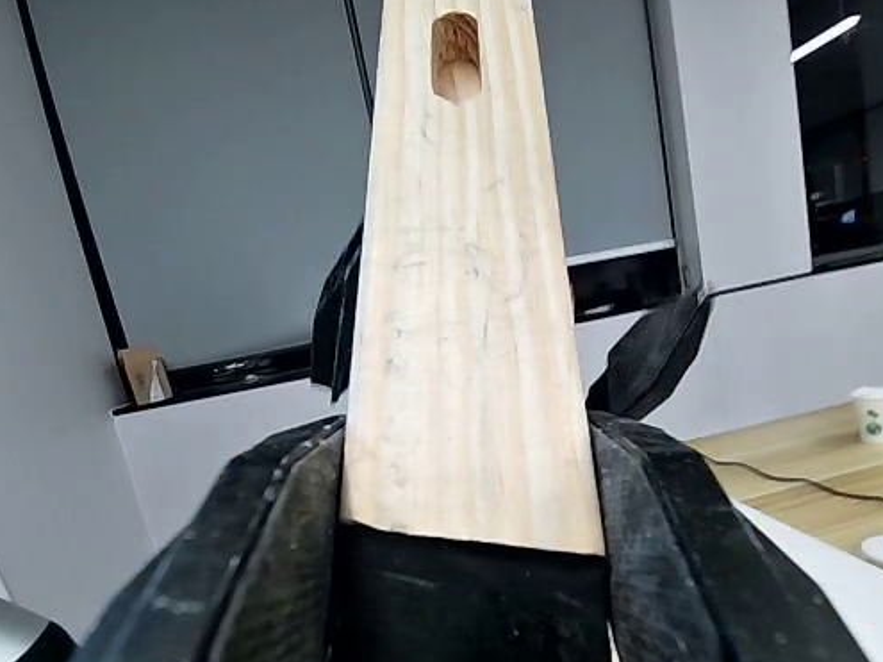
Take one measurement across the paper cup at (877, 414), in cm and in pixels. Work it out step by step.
Actual size ≈ 9.5 cm
Opposite edges: (877, 388), (877, 443)
Apparent size = 443 - 388 = 55 px
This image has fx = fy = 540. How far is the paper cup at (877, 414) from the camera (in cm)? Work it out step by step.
Depth = focal length × actual size / apparent size = 540 × 9.5 / 55 = 93.3 cm
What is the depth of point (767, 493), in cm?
82.9
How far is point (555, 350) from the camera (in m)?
0.09
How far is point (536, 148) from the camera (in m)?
0.11
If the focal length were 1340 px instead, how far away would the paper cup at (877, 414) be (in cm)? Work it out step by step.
Depth = focal length × actual size / apparent size = 1340 × 9.5 / 55 = 231.5 cm
